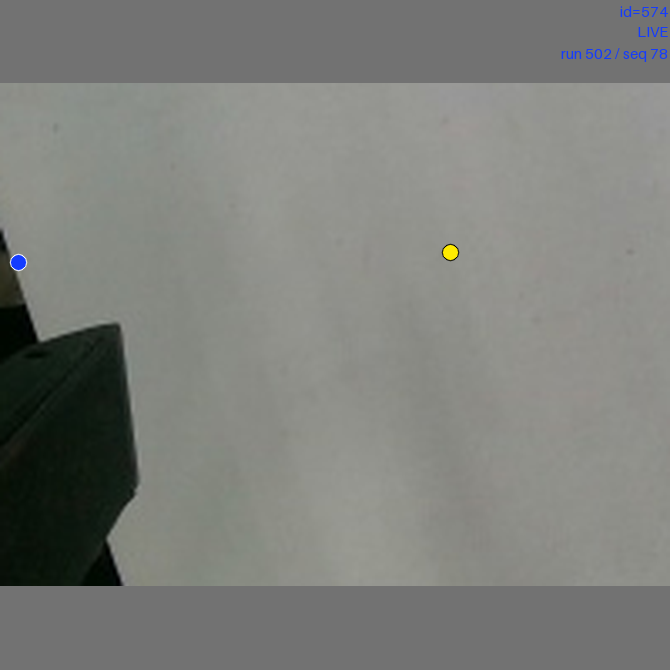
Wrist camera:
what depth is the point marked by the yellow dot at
Its depth is about 213 millimetres.
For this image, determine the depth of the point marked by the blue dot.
Depth: 228 millimetres.
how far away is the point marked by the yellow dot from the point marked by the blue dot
Looks like 130 millimetres.
